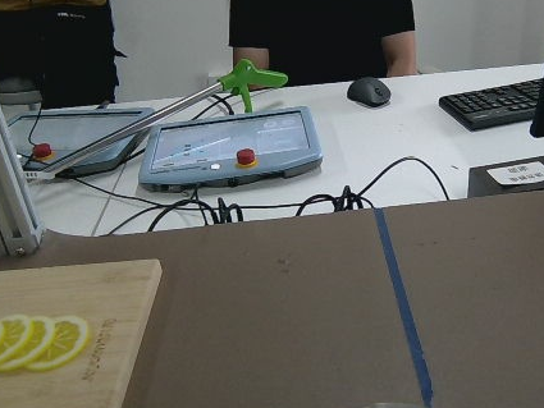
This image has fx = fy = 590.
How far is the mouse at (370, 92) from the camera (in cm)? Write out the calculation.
Physical size ≈ 8.9 cm
Edge pixels: (347, 92), (389, 92)
Apparent size = 389 - 347 = 42 px
Distance = focal length × physical size / apparent size = 590 × 8.9 / 42 = 125.0 cm
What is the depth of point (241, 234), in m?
0.649
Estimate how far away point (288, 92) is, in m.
1.288
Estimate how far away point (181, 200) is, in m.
0.912
